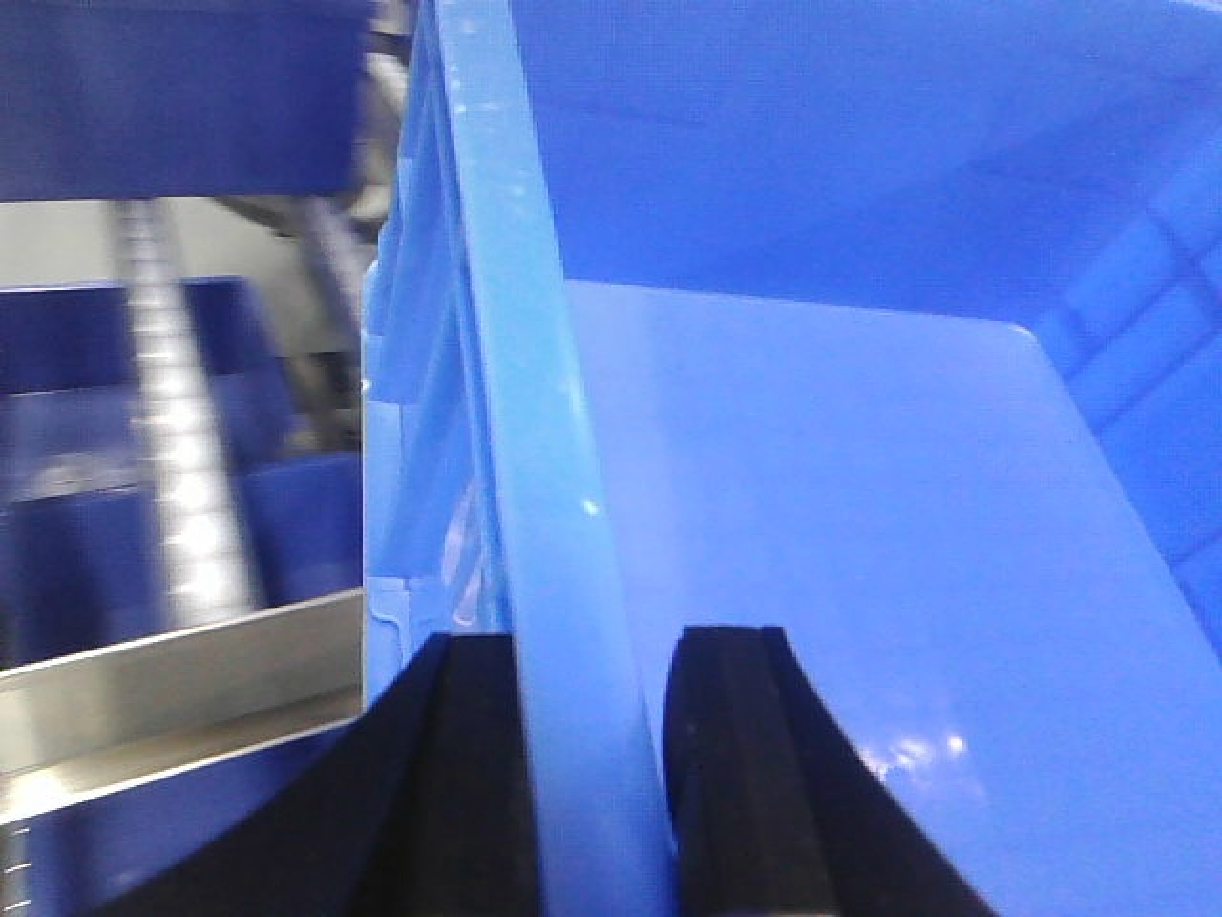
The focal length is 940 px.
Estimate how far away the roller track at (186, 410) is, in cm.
55.7
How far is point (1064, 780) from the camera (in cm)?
31.0
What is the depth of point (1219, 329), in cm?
34.3
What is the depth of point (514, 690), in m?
0.10
